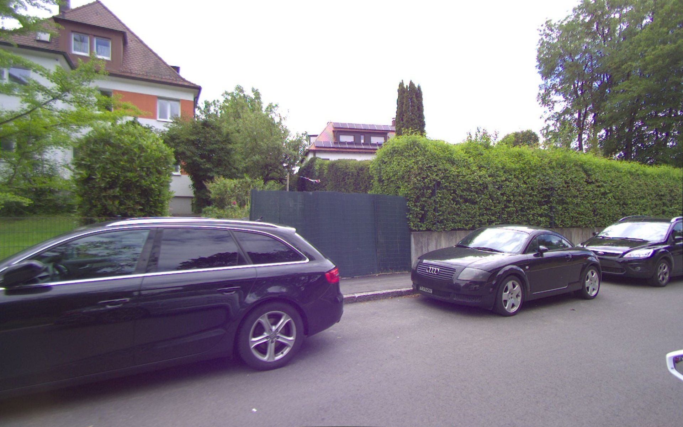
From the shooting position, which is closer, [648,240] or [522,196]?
[648,240]

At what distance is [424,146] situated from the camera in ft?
30.9

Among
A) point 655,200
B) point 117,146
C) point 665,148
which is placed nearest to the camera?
point 117,146

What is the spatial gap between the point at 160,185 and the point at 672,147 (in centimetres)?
2497

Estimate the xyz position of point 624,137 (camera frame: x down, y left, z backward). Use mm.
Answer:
(-4955, -18430, -22990)

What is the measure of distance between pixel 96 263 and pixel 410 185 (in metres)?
6.72

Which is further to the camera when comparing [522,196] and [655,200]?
[655,200]

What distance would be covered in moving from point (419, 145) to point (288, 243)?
6.71 meters

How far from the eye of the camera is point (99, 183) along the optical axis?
6163 mm

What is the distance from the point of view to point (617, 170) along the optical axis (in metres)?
13.8

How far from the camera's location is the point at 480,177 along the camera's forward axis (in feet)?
32.9

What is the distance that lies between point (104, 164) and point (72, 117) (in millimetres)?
6721

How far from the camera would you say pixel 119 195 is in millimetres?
6409

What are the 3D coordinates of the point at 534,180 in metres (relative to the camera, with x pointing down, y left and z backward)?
(-1.08, -6.04, -11.14)

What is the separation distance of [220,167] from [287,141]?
419 cm

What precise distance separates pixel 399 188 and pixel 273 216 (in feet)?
11.2

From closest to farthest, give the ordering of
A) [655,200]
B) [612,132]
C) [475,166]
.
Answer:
[475,166] < [655,200] < [612,132]

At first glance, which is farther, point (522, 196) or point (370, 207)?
point (522, 196)

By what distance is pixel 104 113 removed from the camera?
10497mm

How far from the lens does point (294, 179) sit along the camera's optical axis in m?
24.3

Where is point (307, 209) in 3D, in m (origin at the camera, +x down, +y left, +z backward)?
(-0.15, 0.78, -7.35)

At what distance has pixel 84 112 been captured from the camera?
1008 centimetres

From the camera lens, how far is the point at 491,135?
38.5 ft
